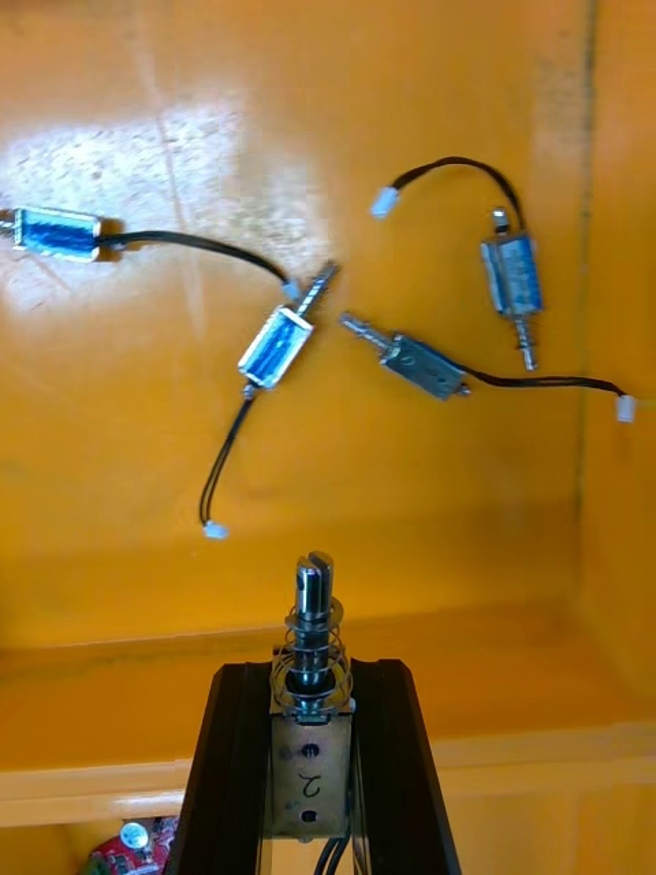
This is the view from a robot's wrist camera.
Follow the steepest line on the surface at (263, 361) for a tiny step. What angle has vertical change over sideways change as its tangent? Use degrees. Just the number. 8
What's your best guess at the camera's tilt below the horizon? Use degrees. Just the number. 70
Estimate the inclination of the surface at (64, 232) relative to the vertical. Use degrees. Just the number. 83
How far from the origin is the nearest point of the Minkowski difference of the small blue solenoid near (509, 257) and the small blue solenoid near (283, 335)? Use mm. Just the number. 54
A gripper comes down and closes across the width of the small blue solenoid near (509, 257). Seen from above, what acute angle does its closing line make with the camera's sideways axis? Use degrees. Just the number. 15
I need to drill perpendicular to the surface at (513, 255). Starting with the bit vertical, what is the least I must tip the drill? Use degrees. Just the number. 1
